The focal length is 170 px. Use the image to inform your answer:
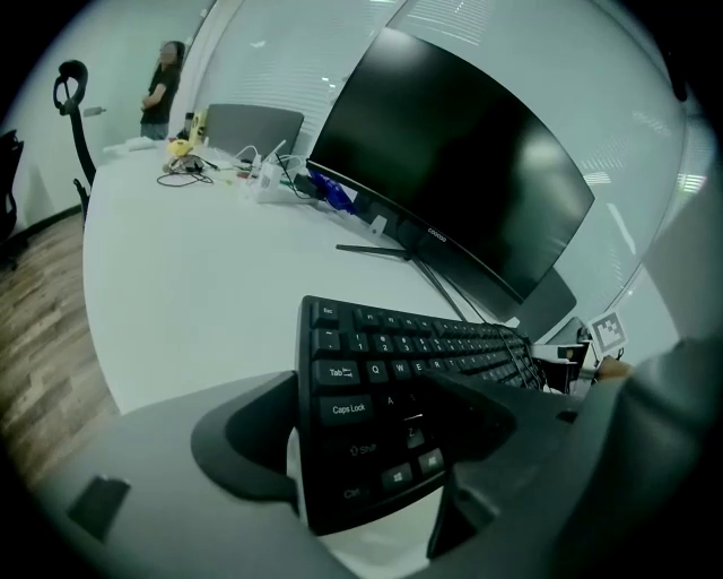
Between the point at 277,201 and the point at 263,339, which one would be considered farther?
the point at 277,201

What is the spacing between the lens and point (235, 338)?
0.13 m

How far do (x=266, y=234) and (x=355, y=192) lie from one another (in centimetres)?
33.3

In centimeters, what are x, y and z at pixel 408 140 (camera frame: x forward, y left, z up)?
(24.5, -8.6, 26.9)

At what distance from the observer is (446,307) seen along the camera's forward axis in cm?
36.2

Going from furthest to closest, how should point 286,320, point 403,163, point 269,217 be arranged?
point 269,217
point 403,163
point 286,320

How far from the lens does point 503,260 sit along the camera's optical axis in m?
0.32

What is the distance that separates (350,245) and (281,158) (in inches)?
19.08

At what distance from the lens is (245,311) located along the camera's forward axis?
0.15 metres

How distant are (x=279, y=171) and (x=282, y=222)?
118 millimetres

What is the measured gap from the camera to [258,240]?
0.24 m

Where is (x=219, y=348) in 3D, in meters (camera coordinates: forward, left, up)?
(0.116, 0.120, -0.051)

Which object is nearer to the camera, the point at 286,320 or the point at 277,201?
the point at 286,320

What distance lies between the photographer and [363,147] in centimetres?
26.5

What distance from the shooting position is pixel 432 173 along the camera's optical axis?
0.27 meters

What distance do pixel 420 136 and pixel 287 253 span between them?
1.027 feet

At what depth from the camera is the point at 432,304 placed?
1.108 feet
